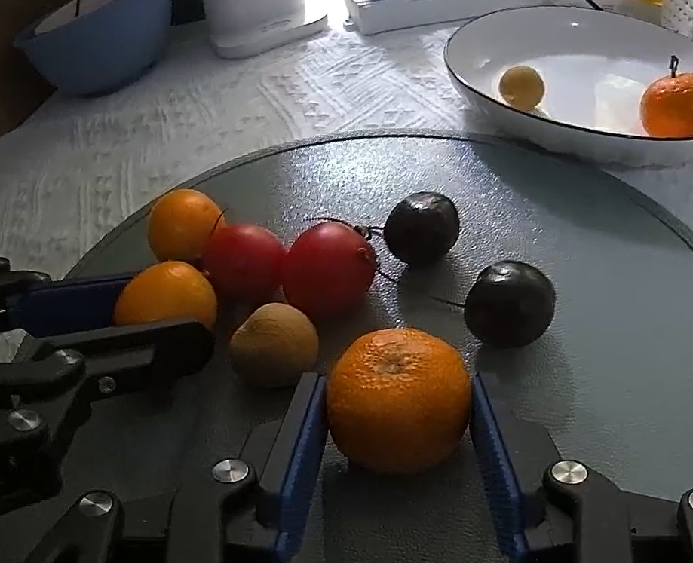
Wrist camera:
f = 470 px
Input: which one is more distant the surface at (680, 63) or the surface at (421, 43)
Output: The surface at (421, 43).
Input: distance from camera to the surface at (539, 2)? Report lengths in mm.
Output: ~331 mm.
Input: What's the distance to the surface at (226, 373) from the camera position? Report lengths in mm.
Output: ~155 mm.
Input: From the camera, how far is the surface at (555, 500)? Report lengths in mm.
Output: ~70 mm.
Input: i need the depth for the surface at (581, 555)
Report lengths in mm.
Output: ~55 mm.
Input: Could you estimate how far the surface at (29, 304) is from the camera? Report lengths in mm.
Output: ~130 mm.
